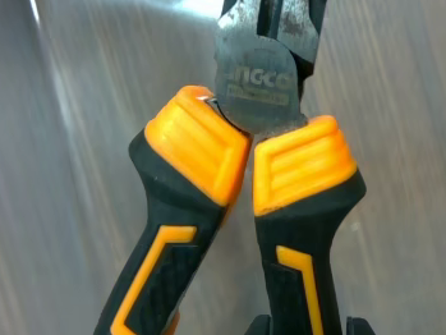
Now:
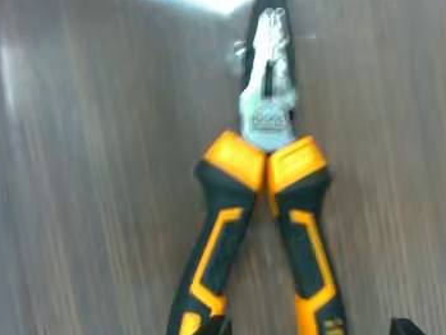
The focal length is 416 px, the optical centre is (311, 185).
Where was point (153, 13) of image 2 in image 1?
[173, 21]
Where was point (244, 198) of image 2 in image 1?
moved
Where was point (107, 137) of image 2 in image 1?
hidden
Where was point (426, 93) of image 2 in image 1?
[427, 63]
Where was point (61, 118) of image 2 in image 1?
[105, 123]
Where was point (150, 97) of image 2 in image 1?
hidden
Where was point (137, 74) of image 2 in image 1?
[165, 77]
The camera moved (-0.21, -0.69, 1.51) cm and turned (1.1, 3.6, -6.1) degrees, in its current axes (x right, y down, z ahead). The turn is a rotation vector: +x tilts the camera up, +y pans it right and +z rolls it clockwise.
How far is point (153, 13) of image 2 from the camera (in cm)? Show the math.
Same point in image 1: (173, 21)
Lens distortion: small
Corrected for the turn = (173, 21) rotated by (-1.1, -3.6, 6.1) degrees = (163, 11)
Shift in x = 163 - 153 = 10 px
Pixels from centre = 163 - 311 = -148 px
Depth = (focal length · move right - pixels from centre · move ahead) / shift = (416 · (-0.21) - (-148) · 1.51) / 10 = (-87.36 - (-223.48)) / 10 = 136.12 / 10 = 13.6 cm
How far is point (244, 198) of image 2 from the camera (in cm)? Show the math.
Same point in image 1: it moved, so can't triangulate
Depth ≈ 12.9 cm
